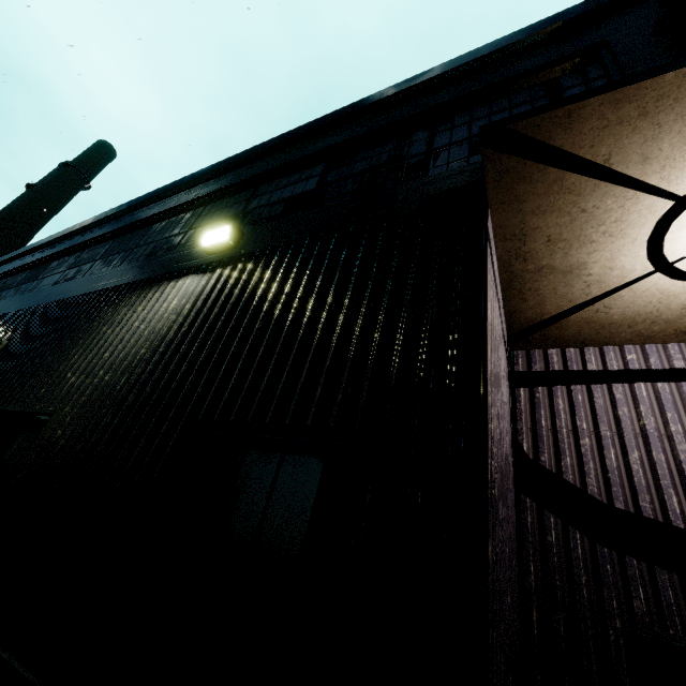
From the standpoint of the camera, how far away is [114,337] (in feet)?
13.1

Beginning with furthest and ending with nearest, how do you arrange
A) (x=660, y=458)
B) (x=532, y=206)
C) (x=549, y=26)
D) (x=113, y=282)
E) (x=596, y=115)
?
(x=113, y=282), (x=549, y=26), (x=660, y=458), (x=532, y=206), (x=596, y=115)

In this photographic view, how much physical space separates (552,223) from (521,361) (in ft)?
5.64

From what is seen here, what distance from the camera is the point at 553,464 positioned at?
3.14m

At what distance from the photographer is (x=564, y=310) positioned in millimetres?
3277

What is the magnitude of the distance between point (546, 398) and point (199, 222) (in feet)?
17.8

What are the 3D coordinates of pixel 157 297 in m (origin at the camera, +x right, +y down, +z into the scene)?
(-2.24, -0.55, 4.13)

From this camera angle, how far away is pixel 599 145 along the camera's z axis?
6.95 feet

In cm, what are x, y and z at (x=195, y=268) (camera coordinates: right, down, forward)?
(-178, -90, 414)

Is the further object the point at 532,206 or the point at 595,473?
the point at 595,473

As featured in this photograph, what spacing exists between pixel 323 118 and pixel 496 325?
4.21 meters

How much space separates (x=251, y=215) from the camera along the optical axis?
4.76 m

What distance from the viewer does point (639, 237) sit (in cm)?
253

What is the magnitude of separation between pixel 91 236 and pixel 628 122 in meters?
9.17

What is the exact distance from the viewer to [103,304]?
15.6 ft

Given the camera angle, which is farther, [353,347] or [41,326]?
[41,326]

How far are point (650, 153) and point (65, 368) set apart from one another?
224 inches

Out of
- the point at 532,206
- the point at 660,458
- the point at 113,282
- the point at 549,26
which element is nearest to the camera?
the point at 532,206

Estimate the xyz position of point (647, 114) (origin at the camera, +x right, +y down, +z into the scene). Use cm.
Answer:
(173, -130, 194)

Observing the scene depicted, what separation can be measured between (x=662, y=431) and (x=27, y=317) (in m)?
8.86

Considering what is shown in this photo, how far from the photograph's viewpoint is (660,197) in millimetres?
2281

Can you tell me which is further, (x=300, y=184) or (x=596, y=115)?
(x=300, y=184)

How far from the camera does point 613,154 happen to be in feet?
7.03
